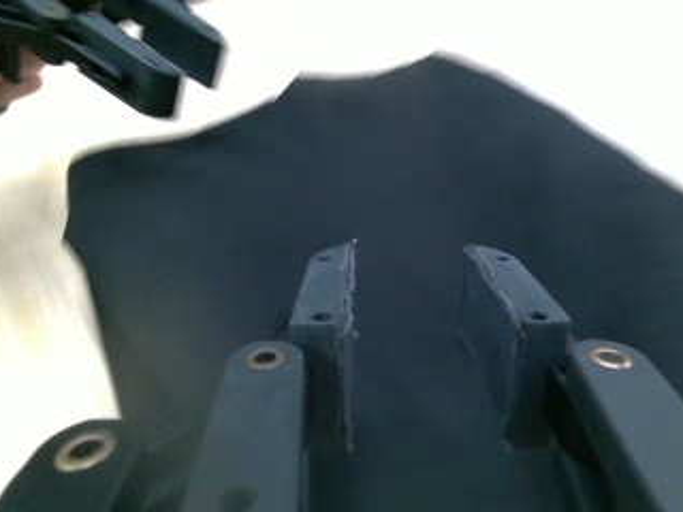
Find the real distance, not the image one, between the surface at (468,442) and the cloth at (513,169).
15.8 centimetres
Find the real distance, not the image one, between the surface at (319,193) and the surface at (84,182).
14.7 centimetres
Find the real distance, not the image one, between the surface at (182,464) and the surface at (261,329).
16.0 centimetres
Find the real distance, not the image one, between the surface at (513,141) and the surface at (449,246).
8.6 centimetres
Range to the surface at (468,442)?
17.5 centimetres
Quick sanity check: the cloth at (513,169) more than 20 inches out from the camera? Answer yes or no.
No
